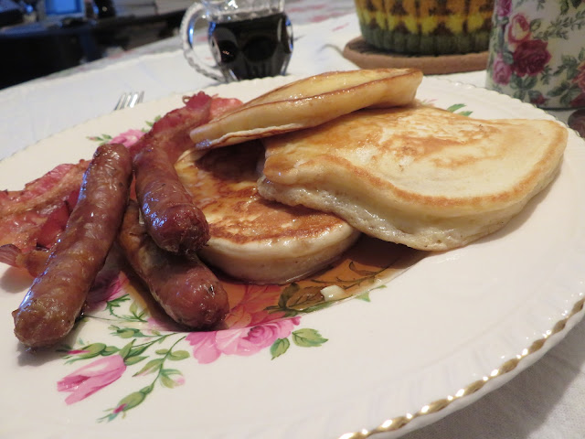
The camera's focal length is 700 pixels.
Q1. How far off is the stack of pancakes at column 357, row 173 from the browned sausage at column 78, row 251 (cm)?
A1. 10.6 cm

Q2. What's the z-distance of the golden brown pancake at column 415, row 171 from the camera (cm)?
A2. 26.5 cm

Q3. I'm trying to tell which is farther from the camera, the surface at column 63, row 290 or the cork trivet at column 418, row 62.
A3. The cork trivet at column 418, row 62

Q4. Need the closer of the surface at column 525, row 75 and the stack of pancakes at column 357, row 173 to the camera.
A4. The stack of pancakes at column 357, row 173

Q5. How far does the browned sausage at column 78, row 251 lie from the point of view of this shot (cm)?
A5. 25.1 cm

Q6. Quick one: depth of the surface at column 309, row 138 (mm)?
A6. 291 mm

